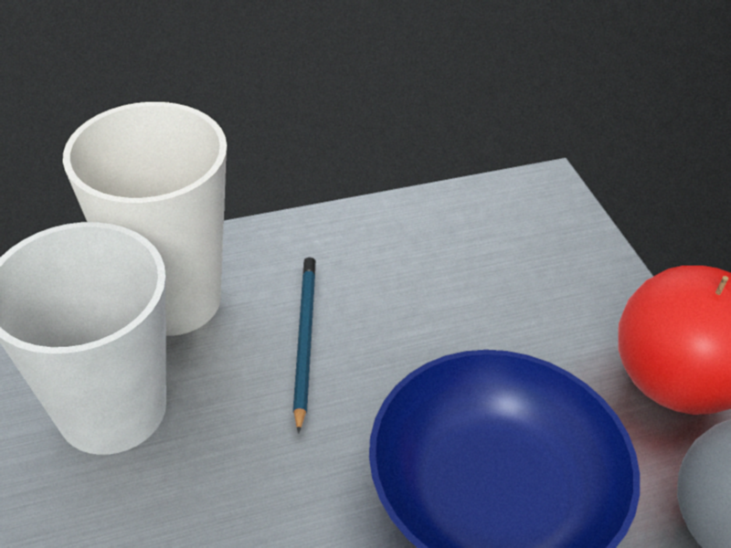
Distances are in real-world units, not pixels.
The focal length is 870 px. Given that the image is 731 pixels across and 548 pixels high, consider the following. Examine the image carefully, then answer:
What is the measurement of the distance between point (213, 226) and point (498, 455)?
17.6 centimetres

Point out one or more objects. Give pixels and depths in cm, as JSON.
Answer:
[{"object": "cup", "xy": [156, 167], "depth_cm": 45.3}, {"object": "bowl", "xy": [503, 457], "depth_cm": 41.6}]

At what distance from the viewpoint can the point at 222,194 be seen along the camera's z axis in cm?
42.0

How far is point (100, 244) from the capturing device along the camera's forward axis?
39.5 centimetres

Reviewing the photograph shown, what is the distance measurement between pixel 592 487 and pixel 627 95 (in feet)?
6.635

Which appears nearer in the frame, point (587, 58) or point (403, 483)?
point (403, 483)

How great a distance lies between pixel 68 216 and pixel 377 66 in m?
0.905

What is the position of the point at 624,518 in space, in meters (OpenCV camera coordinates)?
(0.109, 0.103, 0.368)

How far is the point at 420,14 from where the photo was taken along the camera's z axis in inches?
98.26

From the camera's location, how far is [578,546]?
1.232 ft

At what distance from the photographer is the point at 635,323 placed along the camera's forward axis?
1.376 feet

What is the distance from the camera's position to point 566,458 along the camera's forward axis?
0.414 meters

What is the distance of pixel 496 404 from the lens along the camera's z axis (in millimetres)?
430

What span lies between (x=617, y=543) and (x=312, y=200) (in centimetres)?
161.1

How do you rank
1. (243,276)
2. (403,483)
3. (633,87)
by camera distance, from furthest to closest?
(633,87) > (243,276) > (403,483)

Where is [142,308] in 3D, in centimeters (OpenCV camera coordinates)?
(-10.5, 1.6, 41.1)

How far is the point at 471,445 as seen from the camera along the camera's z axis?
420mm

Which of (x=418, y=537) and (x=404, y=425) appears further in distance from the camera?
(x=404, y=425)
